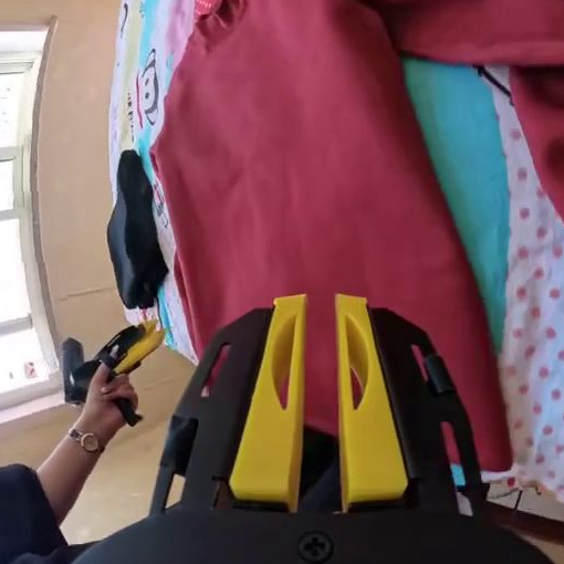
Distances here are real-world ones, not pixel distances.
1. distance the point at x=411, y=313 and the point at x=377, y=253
5.5 centimetres
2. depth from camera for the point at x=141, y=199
63.4 centimetres
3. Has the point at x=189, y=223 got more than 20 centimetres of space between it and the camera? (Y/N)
Y
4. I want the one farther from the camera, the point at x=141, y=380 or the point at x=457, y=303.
The point at x=141, y=380
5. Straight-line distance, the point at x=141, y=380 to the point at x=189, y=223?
126.4 centimetres
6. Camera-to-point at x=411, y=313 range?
22.2 centimetres
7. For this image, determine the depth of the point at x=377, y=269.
24.1 centimetres
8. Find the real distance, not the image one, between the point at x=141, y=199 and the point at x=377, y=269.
57.7 centimetres
